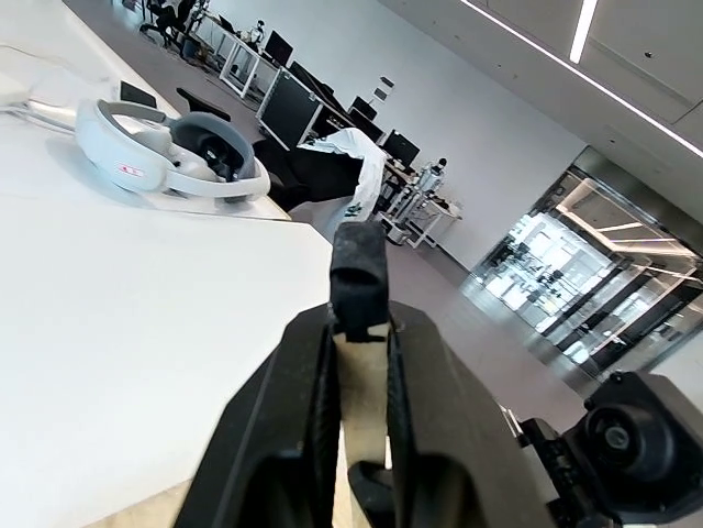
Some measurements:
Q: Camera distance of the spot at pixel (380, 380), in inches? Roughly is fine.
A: 3 in or so.
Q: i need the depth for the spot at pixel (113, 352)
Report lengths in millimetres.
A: The spot at pixel (113, 352) sits about 276 mm away.
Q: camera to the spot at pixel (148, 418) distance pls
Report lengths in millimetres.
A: Depth: 253 mm.
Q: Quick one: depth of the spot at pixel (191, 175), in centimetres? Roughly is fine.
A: Depth: 51 cm.
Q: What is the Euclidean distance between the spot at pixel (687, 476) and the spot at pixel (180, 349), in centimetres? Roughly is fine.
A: That's roughly 35 cm.
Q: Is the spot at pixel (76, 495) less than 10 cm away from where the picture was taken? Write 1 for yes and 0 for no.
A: 0
